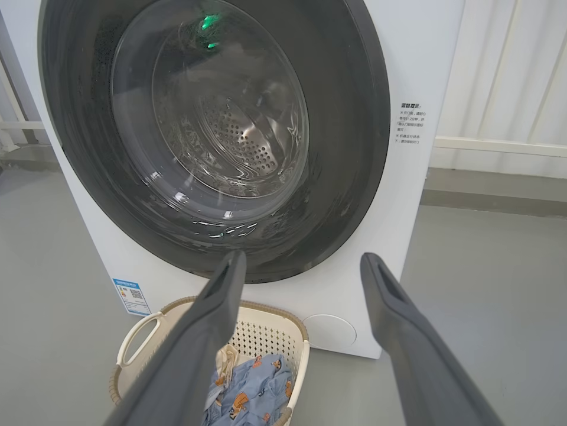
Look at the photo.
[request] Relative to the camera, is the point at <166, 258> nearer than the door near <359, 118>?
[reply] no
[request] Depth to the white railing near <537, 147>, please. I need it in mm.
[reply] Approximately 1025mm.
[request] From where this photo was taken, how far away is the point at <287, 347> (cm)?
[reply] It's 53.8cm away.
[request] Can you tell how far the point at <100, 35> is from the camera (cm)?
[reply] Roughly 35.8cm.
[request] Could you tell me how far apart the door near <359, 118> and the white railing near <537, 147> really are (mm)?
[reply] About 1118mm apart.
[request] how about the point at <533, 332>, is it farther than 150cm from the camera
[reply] no
